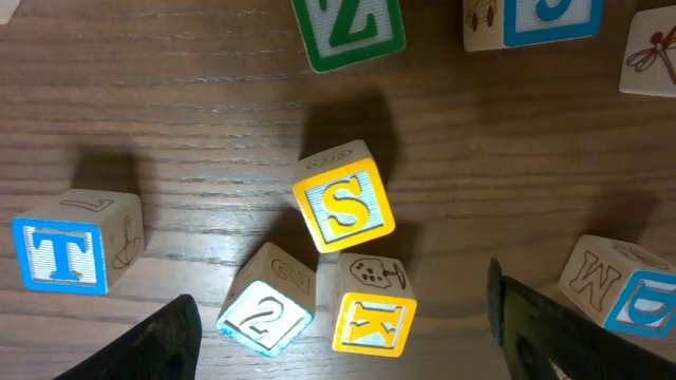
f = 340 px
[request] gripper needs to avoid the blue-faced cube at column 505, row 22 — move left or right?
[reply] Left.
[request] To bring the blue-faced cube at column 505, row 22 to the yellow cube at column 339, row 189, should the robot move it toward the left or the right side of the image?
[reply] Left.
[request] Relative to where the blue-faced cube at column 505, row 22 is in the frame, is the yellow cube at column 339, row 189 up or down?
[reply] Down.
